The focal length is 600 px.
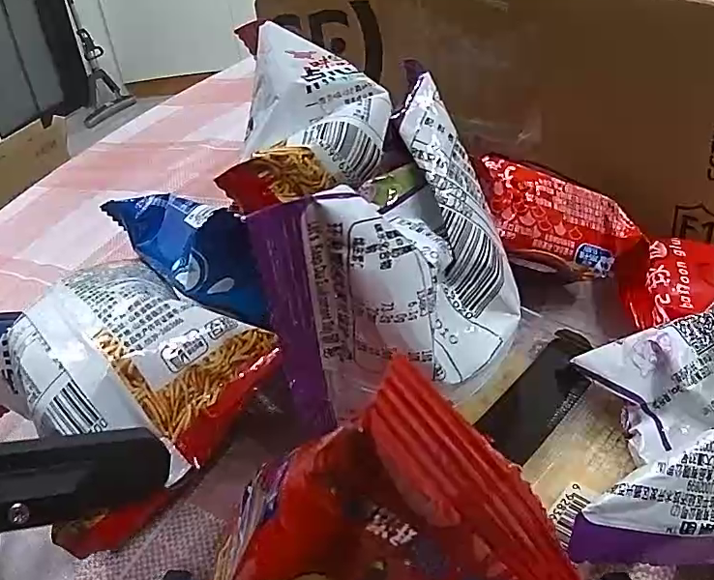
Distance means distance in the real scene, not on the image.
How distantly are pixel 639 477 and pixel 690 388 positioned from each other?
43 millimetres

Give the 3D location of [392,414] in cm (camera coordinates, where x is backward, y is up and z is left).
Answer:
(-7.2, -1.5, -0.4)

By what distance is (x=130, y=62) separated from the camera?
3283 mm

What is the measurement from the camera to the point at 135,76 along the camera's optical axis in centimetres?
333.5

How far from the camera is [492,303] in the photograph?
0.150 meters

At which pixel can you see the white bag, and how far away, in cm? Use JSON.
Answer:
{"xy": [138, 370], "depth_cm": 14.6}

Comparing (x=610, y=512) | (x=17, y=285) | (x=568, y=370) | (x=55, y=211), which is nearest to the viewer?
(x=610, y=512)

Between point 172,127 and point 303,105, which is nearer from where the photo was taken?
point 303,105

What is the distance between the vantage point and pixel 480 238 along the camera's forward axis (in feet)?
0.489

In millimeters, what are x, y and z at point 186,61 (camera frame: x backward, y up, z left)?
(-3081, 1327, 950)

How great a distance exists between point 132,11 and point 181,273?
3.543 meters

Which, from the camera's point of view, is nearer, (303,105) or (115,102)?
(303,105)

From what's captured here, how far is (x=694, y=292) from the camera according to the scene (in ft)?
0.602

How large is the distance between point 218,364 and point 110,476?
43 mm

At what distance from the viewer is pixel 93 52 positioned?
3154 millimetres

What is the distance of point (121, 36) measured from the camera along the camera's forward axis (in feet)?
10.448

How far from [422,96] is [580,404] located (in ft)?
0.320

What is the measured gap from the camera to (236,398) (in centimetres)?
16.0
